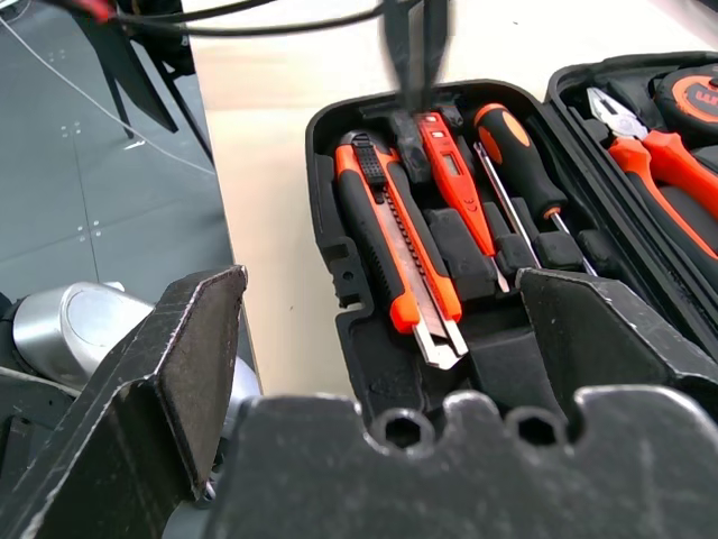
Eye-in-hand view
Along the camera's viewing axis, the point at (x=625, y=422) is 5.0 cm out.
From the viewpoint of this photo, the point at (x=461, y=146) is 26.2 cm away.
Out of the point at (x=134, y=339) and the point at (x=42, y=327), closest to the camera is the point at (x=134, y=339).
